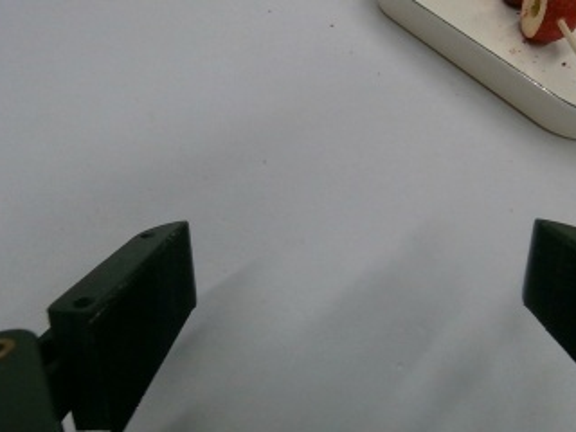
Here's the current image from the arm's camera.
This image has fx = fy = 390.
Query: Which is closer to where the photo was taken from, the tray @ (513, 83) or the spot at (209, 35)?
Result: The tray @ (513, 83)
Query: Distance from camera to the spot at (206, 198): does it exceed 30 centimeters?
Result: No
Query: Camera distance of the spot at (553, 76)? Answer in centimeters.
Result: 17.5 centimeters
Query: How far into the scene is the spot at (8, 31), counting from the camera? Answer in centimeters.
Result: 17.9 centimeters
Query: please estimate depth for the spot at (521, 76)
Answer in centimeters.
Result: 14.9 centimeters
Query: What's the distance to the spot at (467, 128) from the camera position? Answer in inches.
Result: 6.2 inches
